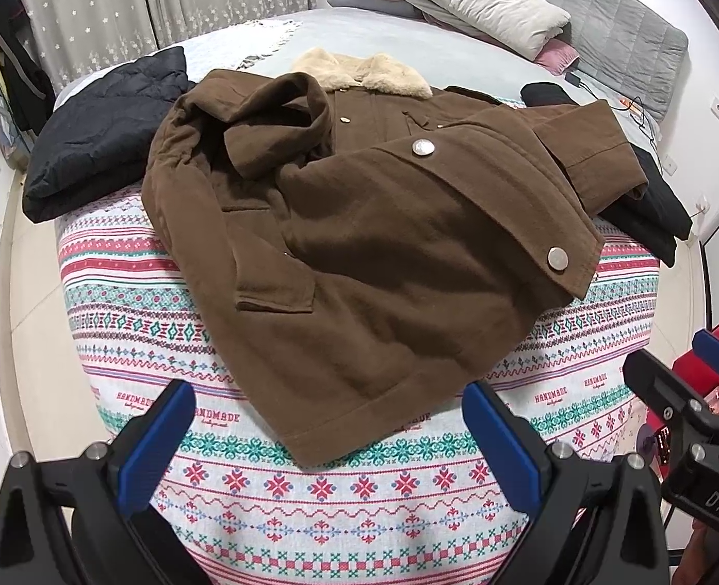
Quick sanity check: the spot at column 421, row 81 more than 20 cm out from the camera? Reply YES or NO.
YES
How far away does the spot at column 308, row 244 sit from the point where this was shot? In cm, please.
23.1 cm
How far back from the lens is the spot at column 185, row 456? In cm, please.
17.1 cm
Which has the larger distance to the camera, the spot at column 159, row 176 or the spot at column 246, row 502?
the spot at column 159, row 176
